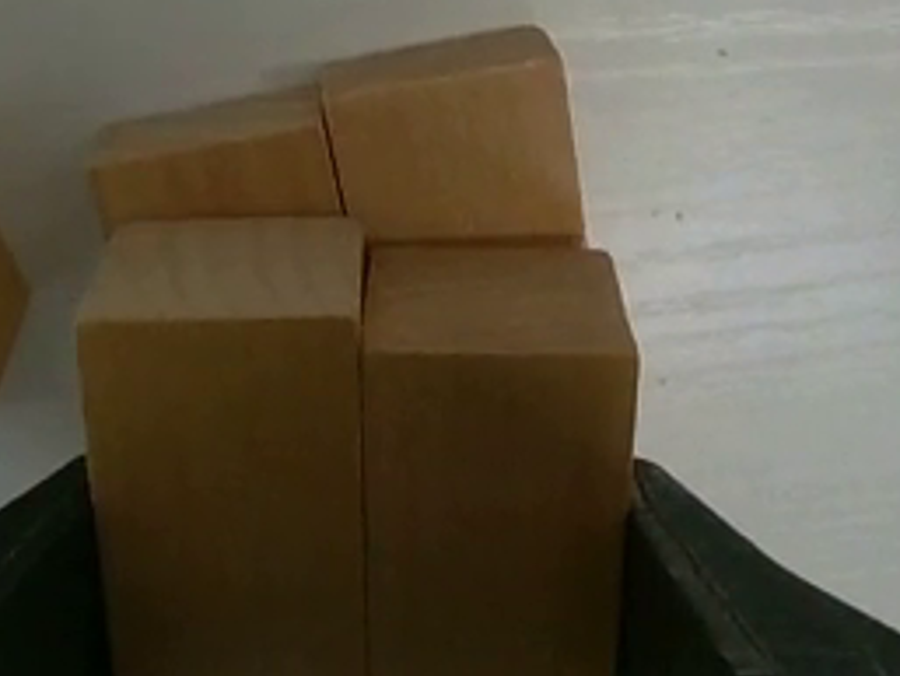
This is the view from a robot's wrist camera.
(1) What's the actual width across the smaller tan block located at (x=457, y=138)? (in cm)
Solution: About 2.4 centimeters
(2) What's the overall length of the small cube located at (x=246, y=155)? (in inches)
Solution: About 0.9 inches
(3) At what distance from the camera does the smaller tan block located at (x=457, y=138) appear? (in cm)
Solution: About 14.0 centimeters
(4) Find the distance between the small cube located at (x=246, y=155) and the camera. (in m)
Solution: About 0.138 meters
